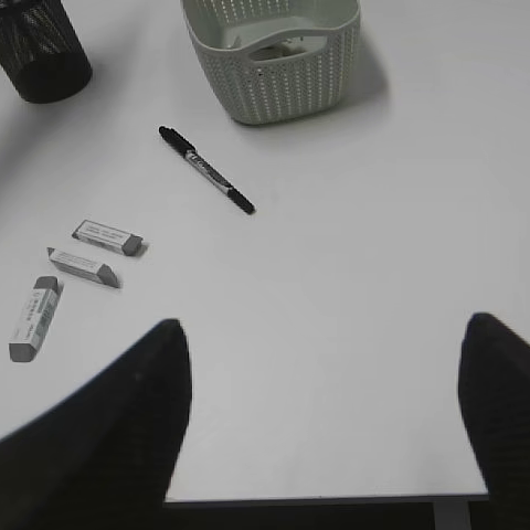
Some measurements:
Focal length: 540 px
direction to move the eraser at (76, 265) to reach the basket at (277, 57), left or right: right
the on-screen vertical direction for getting the basket at (277, 57) to the eraser is down
